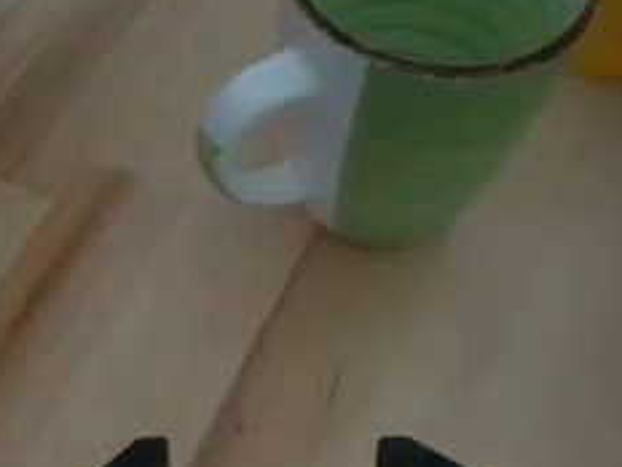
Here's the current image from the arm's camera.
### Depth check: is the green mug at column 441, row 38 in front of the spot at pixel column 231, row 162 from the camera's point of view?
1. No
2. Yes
1

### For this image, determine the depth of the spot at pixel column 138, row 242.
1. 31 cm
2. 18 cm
1

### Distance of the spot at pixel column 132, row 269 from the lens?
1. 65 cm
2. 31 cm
2

